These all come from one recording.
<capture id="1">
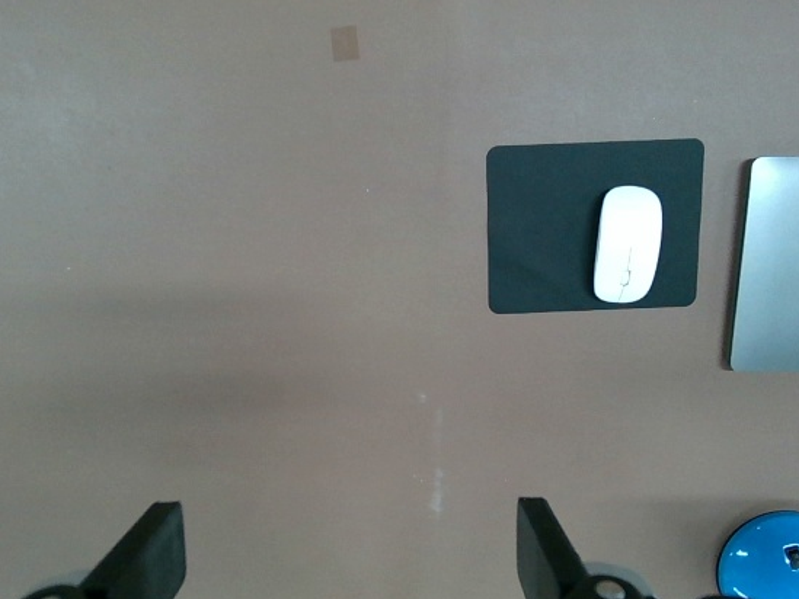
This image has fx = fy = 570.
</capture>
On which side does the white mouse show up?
right
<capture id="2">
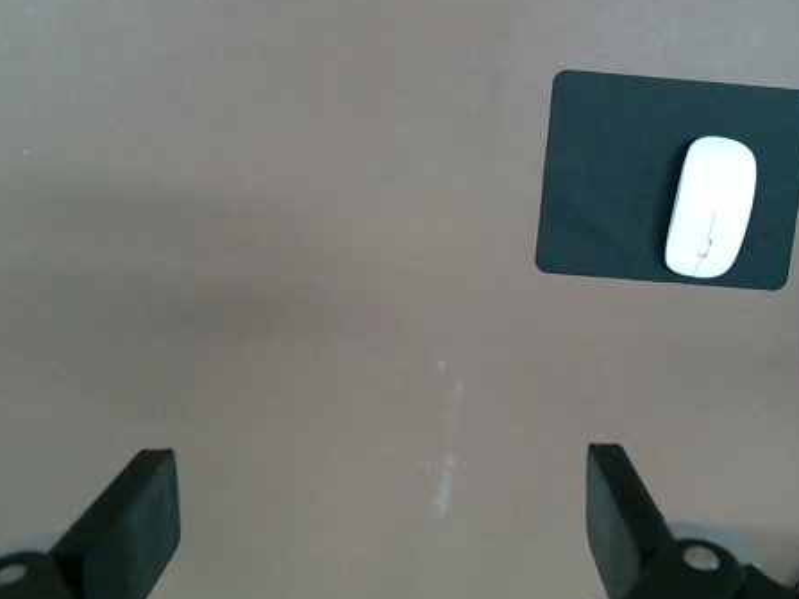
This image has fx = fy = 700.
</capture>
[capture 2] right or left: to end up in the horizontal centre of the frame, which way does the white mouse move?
left
